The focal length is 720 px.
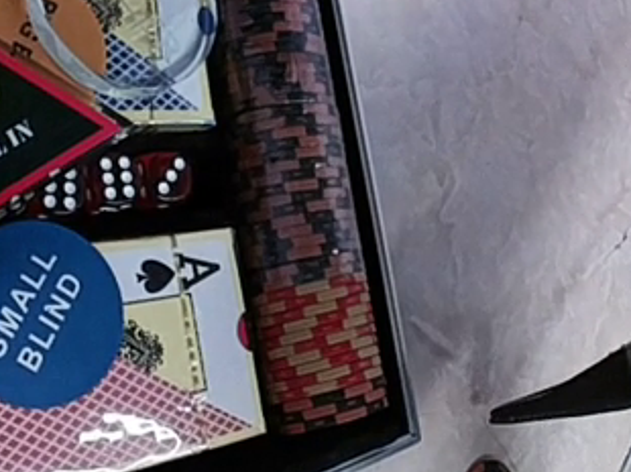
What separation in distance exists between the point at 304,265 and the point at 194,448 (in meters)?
0.06

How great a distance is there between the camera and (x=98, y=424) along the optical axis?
0.602 ft

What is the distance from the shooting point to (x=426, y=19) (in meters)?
0.34

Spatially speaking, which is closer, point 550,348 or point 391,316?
point 391,316

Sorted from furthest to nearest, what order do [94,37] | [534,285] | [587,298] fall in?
[587,298] > [534,285] > [94,37]

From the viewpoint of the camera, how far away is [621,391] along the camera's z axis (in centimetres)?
25.8

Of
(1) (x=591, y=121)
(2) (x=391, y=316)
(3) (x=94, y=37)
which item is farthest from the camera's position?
(1) (x=591, y=121)

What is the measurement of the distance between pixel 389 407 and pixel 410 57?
16.7 cm

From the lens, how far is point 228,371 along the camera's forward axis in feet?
0.69

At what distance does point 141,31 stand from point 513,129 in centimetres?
23.0

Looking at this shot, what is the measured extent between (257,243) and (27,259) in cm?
7.4

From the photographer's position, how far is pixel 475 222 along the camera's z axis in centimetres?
33.7

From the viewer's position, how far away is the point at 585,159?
0.42 m

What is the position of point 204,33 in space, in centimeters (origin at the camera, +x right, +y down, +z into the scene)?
(-3.5, -6.3, 21.8)

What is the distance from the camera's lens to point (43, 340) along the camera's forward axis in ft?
0.57

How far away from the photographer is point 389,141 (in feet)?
1.01

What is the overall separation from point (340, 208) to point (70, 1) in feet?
0.34

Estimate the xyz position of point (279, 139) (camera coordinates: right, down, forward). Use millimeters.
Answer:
(-11, -30, 220)

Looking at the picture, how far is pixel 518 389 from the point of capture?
340 mm

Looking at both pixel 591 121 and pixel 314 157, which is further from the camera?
pixel 591 121

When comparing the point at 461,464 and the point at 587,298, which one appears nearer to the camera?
the point at 461,464

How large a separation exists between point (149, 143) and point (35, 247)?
55 mm

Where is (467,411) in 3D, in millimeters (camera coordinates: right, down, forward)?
(68, 80, 314)
